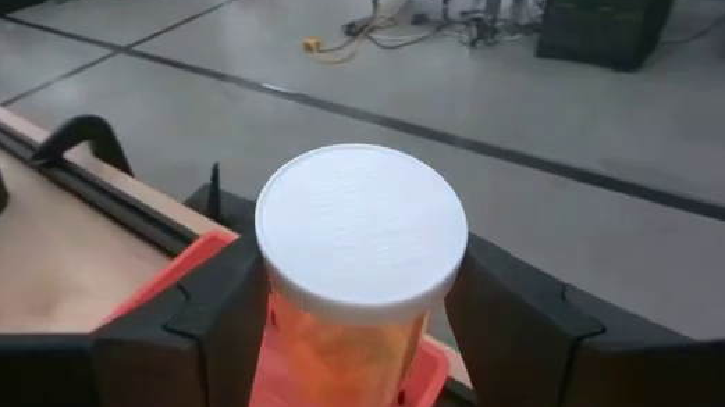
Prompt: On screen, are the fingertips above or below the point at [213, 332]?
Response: Above.

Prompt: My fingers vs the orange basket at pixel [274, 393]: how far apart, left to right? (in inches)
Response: 1.2 in left.

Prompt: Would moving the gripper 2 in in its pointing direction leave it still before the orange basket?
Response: Yes.

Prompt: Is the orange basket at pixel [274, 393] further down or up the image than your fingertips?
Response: Down.

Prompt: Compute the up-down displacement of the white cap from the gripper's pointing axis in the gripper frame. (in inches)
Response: 0.5 in up.

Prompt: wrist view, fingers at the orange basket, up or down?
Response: Down.

